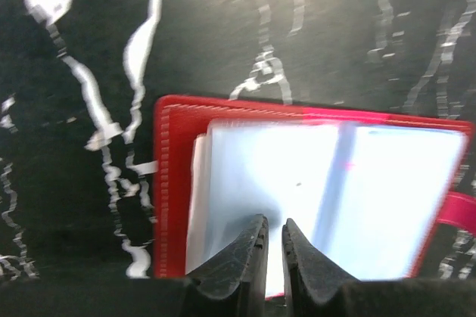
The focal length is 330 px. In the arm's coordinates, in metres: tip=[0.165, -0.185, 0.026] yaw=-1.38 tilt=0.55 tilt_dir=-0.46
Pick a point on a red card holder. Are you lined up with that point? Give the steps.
Red card holder: pixel (185, 113)
Spot straight below the gripper: (272, 222)
Error right in the image ≈ -0.033 m
Error up in the image ≈ 0.051 m
Image right, in the arm's axes = (cos(yaw), sin(yaw)) = (cos(-1.38), sin(-1.38)) = (0.190, -0.982)
Image up, in the arm's axes = (-sin(yaw), cos(yaw)) = (0.982, 0.190)
Move = error right · image right + error up · image up = -0.033 · (0.190, -0.982) + 0.051 · (0.982, 0.190) = (0.044, 0.042) m
Goal = tip + move = (0.165, -0.185) + (0.044, 0.042) = (0.209, -0.143) m
Length of the move = √(0.044² + 0.042²) = 0.061 m
Lined up (within 0.02 m)? 0.061 ≥ 0.02, so no
